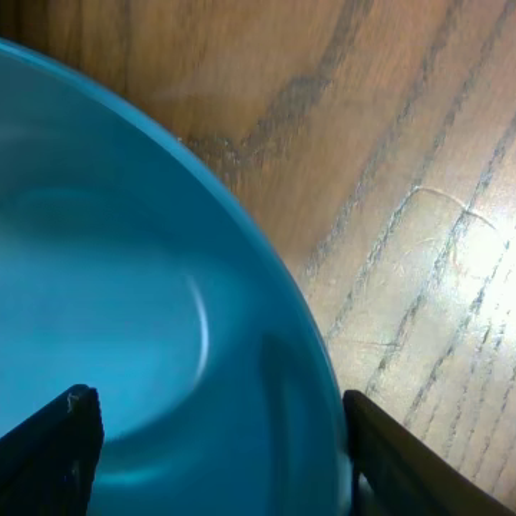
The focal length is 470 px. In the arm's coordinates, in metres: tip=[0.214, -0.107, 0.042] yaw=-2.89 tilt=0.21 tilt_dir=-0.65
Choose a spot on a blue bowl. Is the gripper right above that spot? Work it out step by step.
Blue bowl: at (13, 255)
Going straight down, the gripper lands at: (233, 334)
Offset right in the image ≈ -0.072 m
Offset up in the image ≈ 0.020 m
Image right, in the arm's axes = (cos(yaw), sin(yaw)) = (cos(-2.89), sin(-2.89)) = (-0.969, -0.249)
Image up, in the arm's axes = (-sin(yaw), cos(yaw)) = (0.249, -0.969)
Move = offset right × image right + offset up × image up = -0.072 × (-0.969, -0.249) + 0.020 × (0.249, -0.969) = (0.075, -0.001) m
Goal = tip + move = (0.214, -0.107) + (0.075, -0.001) = (0.289, -0.108) m
Length of the move = √(0.075² + (-0.001)²) = 0.075 m
Lined up (within 0.02 m)? 0.075 ≥ 0.02, so no
